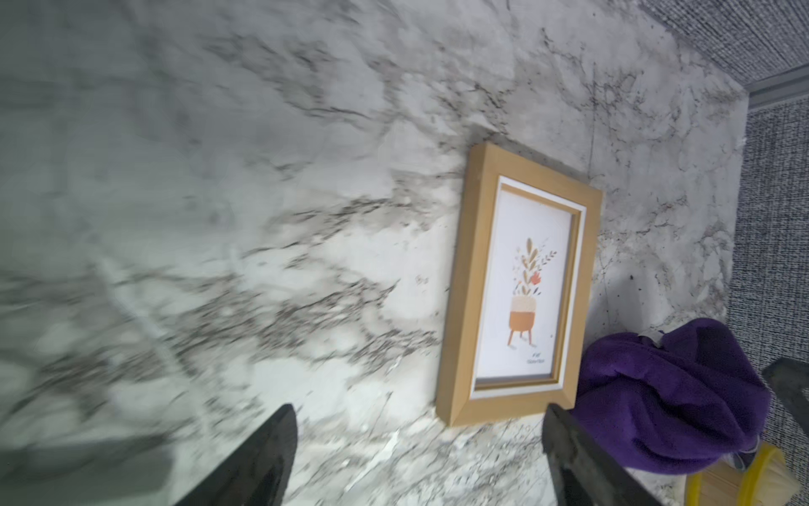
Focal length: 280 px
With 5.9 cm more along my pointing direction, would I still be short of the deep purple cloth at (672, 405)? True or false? true
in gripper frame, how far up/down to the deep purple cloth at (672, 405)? 12.8 cm down
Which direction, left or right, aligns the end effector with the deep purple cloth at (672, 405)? right
